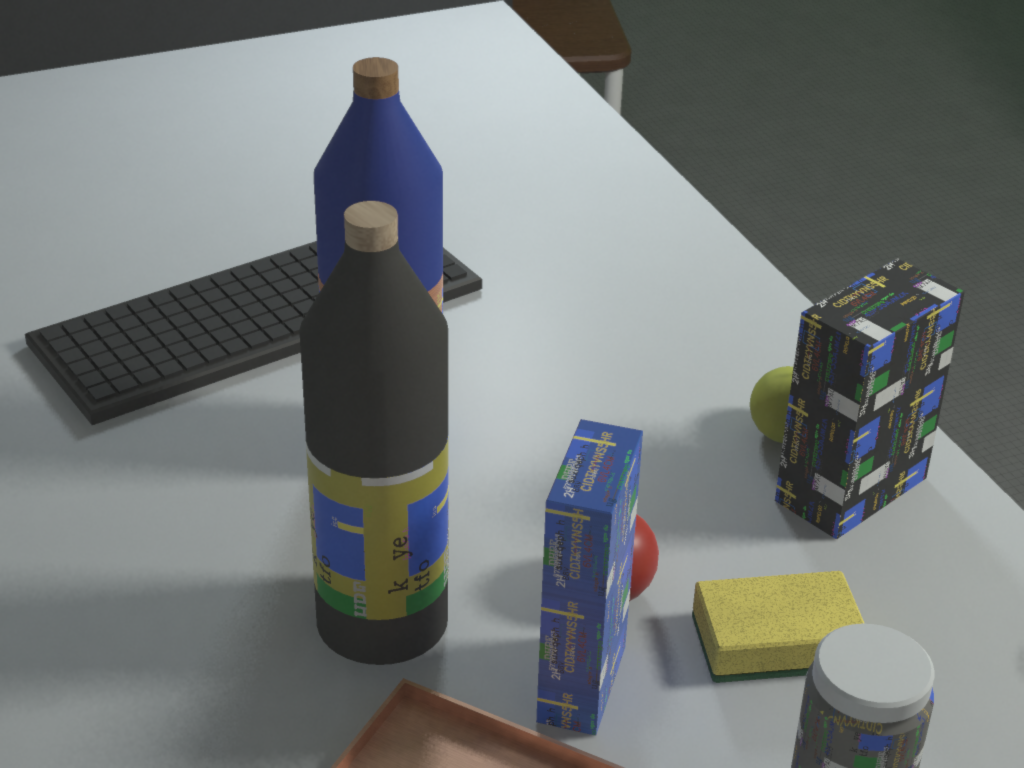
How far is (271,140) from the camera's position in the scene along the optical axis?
1717 mm

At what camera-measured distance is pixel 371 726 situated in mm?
1075

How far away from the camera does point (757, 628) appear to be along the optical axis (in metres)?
1.13

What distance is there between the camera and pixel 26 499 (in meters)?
1.26

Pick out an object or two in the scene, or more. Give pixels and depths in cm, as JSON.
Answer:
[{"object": "bottle", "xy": [377, 448], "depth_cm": 103.2}, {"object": "box", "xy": [587, 574], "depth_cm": 101.5}]

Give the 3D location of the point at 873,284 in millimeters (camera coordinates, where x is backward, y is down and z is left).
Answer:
(-1213, -69, -250)

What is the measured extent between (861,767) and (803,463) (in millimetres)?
335

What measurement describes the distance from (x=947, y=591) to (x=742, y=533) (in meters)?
0.15

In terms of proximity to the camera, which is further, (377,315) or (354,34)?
(354,34)

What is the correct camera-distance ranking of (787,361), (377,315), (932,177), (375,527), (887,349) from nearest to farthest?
(377,315)
(375,527)
(887,349)
(787,361)
(932,177)

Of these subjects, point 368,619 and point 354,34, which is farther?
point 354,34

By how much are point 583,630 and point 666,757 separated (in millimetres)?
105

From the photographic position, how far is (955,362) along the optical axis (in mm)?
2934

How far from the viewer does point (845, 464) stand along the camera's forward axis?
3.967 feet

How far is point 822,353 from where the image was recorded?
3.884 feet

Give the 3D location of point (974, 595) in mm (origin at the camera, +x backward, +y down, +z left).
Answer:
(-1202, 145, -318)

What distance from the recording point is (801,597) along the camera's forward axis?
1.15 metres

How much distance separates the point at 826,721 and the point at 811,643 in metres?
0.18
